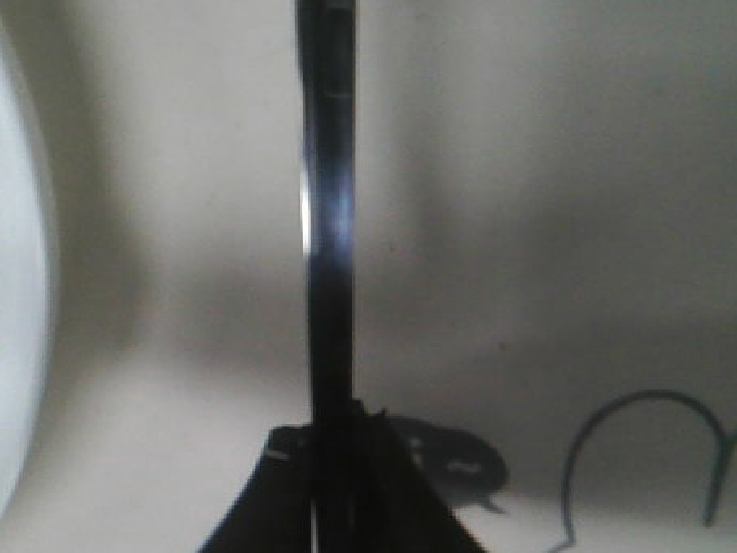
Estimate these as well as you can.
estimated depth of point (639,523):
5.7 in
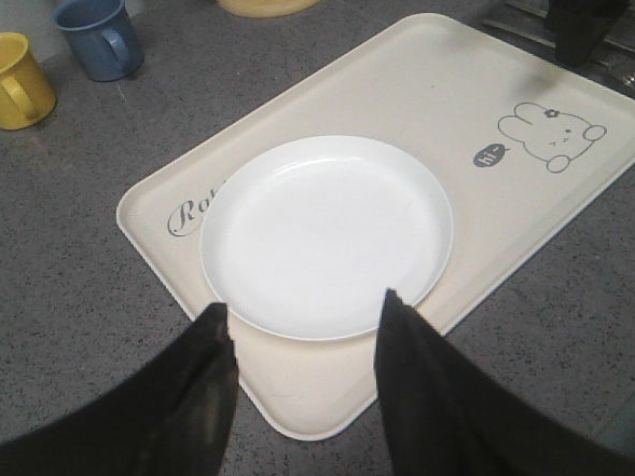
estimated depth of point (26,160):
19.8 in
